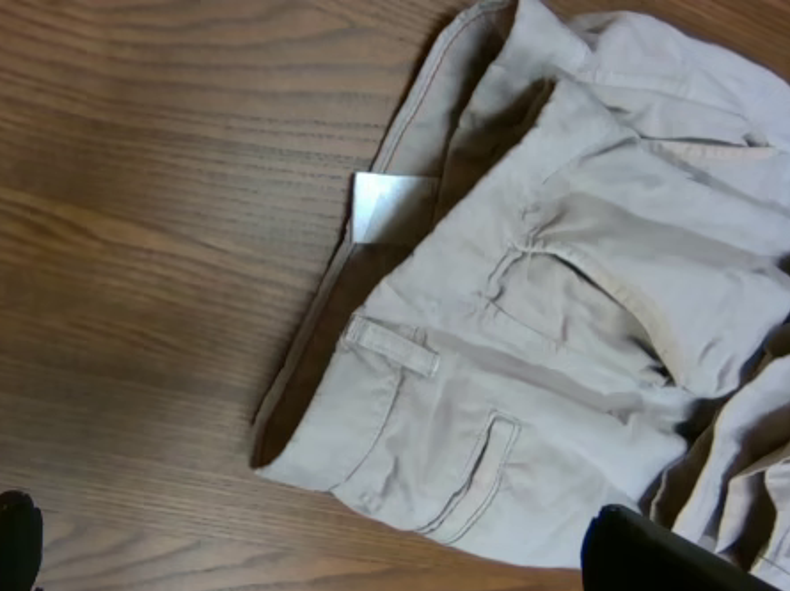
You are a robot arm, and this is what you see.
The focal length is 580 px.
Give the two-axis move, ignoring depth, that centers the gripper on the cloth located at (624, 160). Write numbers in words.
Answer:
One hundred forty-seven millimetres right and twenty-one millimetres up
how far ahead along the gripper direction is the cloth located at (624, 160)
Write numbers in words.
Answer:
Two hundred nine millimetres
